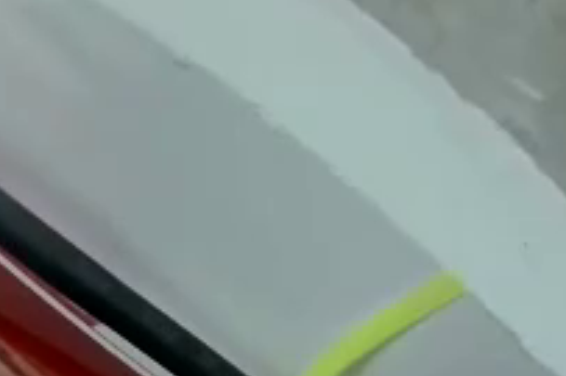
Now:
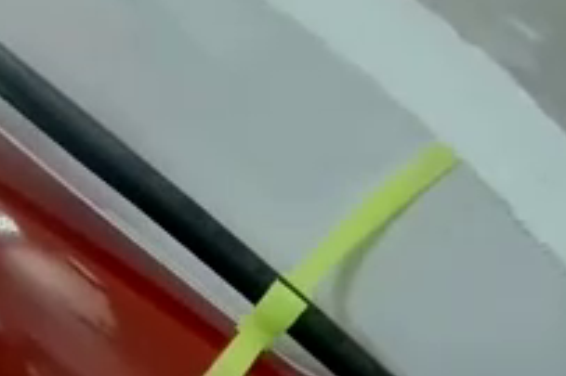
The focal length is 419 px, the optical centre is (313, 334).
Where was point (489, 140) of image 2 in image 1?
[494, 246]
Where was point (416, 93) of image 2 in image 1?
[421, 208]
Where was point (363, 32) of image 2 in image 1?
[363, 129]
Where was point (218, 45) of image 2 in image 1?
[205, 156]
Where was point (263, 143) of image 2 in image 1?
[257, 258]
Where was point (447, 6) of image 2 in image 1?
[445, 62]
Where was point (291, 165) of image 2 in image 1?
[287, 282]
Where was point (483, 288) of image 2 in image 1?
out of view
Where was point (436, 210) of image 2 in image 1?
[439, 333]
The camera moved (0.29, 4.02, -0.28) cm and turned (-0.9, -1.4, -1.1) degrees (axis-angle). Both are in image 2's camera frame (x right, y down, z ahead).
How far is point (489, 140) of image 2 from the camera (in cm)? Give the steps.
Same point in image 1: (494, 246)
Lens distortion: too large to triangulate
Depth ≈ 14.3 cm
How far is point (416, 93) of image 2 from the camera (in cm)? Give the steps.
Same point in image 1: (421, 208)
Lens distortion: too large to triangulate
Depth ≈ 12.7 cm
